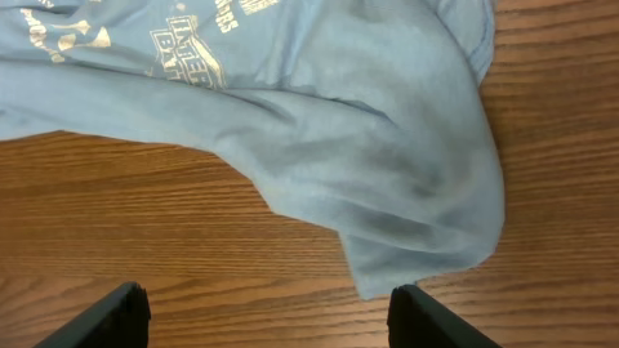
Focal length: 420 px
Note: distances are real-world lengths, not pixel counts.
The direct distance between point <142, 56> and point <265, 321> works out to 221 mm.
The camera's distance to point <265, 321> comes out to 324 mm.
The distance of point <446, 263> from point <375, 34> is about 140 mm.
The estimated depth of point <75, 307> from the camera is 382 mm.
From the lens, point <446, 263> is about 257 mm away.
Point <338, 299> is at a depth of 302 mm.
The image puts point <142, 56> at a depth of 294 mm.
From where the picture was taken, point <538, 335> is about 270 mm away.
